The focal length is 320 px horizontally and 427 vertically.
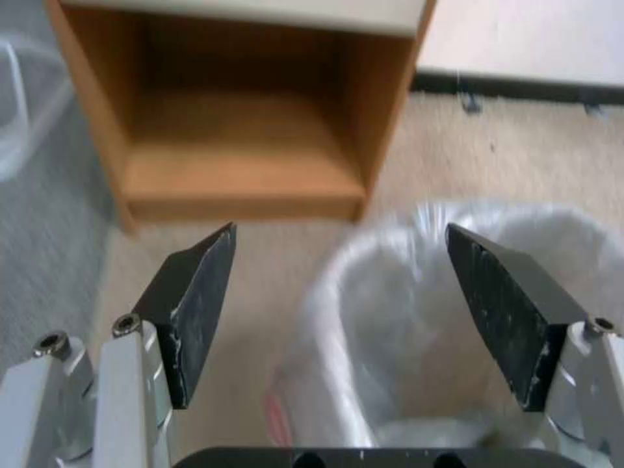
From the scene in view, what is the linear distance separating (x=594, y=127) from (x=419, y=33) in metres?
0.809

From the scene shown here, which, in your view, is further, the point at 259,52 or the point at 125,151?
the point at 259,52

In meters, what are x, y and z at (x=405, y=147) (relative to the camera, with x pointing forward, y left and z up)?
(0.668, -0.196, 0.137)

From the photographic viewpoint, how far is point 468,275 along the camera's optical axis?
12.5cm

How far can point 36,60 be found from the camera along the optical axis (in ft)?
1.951

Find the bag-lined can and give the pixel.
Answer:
(338, 338)

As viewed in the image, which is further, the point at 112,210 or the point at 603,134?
the point at 603,134

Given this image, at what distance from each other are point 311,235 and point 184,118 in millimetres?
257

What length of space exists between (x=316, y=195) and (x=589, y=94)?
2.847ft

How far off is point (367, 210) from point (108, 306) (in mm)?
407

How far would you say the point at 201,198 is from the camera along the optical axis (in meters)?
0.476

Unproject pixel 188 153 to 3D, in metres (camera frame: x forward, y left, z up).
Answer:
(0.492, 0.194, 0.095)

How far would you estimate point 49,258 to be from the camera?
0.428m

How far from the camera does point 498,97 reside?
2.721ft

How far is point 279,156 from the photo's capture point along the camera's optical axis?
0.520 m

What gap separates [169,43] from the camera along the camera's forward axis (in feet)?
2.002

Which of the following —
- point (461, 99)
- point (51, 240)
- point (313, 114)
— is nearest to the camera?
point (51, 240)

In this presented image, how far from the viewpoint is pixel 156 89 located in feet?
1.786
